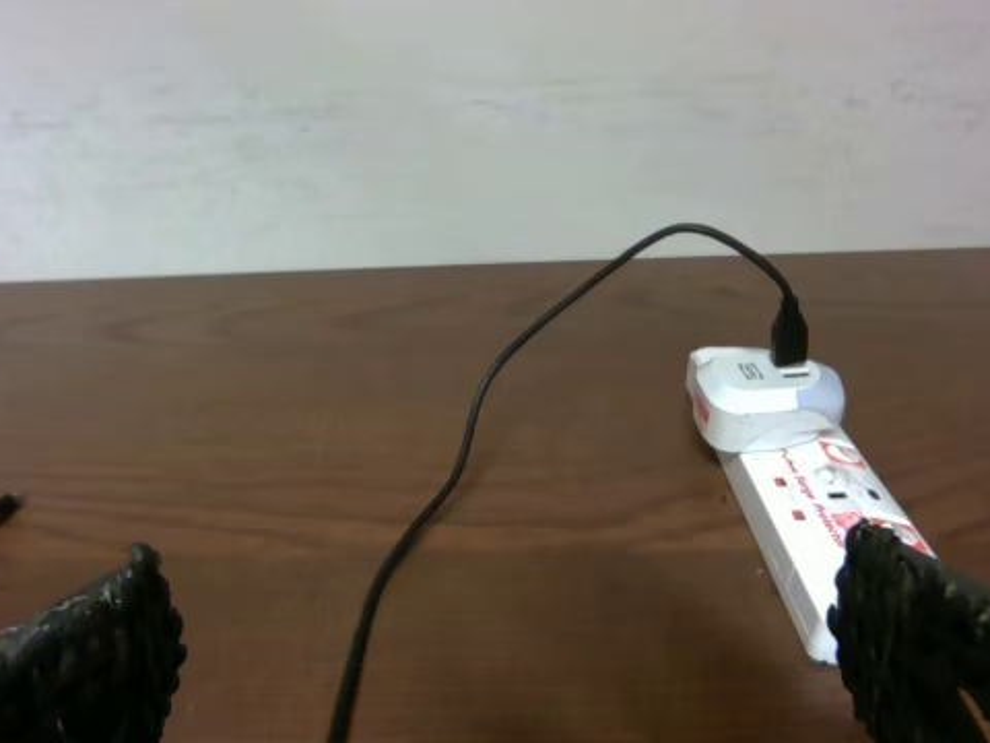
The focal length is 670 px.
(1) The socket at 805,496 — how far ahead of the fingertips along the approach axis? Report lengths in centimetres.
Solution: Something like 18.1 cm.
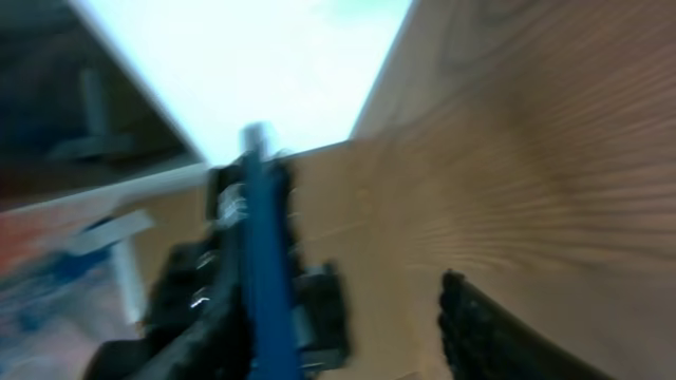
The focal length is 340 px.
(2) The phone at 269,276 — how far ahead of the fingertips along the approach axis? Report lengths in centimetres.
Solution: Something like 0.7 cm.
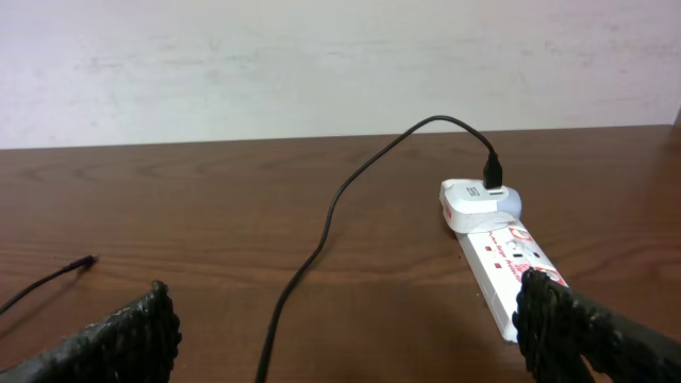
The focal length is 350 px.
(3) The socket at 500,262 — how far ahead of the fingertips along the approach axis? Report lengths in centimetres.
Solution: Something like 17.4 cm.
